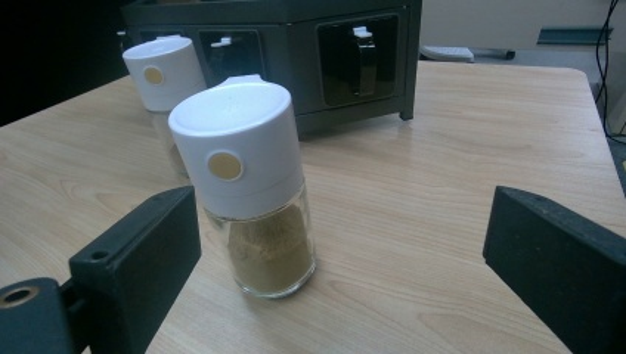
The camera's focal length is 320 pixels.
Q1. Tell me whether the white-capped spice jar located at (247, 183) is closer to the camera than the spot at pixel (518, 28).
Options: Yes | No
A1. Yes

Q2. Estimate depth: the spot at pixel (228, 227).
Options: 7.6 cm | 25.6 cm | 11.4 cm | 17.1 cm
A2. 17.1 cm

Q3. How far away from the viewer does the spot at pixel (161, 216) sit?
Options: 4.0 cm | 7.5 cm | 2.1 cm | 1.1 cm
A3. 7.5 cm

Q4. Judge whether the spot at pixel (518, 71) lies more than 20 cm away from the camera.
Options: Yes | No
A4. Yes

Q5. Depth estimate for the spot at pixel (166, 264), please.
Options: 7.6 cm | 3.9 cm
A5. 7.6 cm

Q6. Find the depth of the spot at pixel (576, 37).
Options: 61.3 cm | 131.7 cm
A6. 131.7 cm

